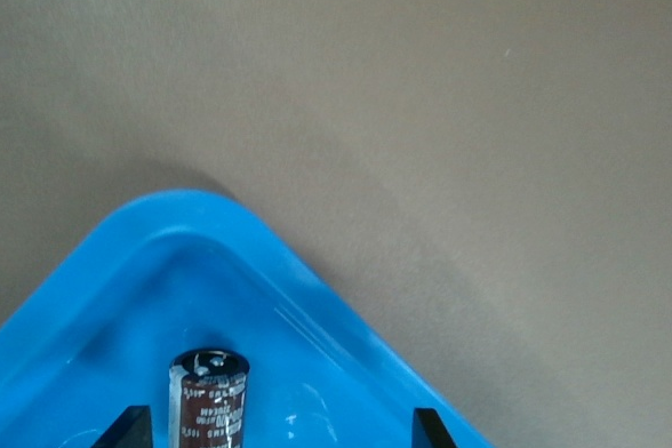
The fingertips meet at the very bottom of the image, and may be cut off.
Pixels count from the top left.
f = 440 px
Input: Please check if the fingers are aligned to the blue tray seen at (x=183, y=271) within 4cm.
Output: no
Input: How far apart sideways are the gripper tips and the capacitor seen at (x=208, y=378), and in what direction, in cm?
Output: That's 3cm to the left.
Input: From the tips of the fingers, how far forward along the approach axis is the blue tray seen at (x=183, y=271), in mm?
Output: Roughly 16mm ahead of the tips.
